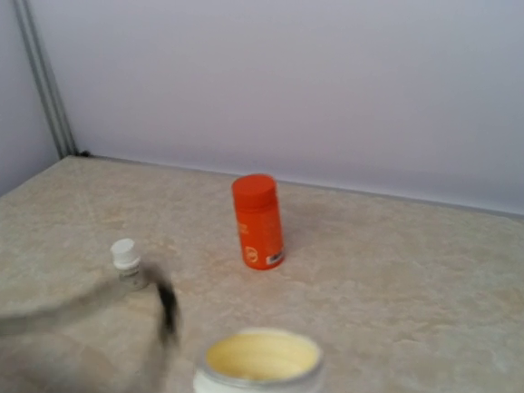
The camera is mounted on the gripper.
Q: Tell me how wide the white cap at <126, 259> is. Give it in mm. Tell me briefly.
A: The white cap at <126, 259> has a width of 27 millimeters.
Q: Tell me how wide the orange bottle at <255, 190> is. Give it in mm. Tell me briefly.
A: The orange bottle at <255, 190> has a width of 48 millimeters.
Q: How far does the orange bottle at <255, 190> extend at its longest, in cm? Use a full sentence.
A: The length of the orange bottle at <255, 190> is about 11.5 centimeters.
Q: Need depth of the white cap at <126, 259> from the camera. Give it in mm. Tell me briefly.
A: The depth of the white cap at <126, 259> is 532 millimeters.
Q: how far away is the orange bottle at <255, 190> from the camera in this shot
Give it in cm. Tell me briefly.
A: The orange bottle at <255, 190> sits 51.2 centimeters from the camera.
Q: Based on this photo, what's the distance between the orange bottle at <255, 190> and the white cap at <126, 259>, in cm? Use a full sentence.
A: The white cap at <126, 259> lies at a distance from the orange bottle at <255, 190> of about 17.2 centimeters.
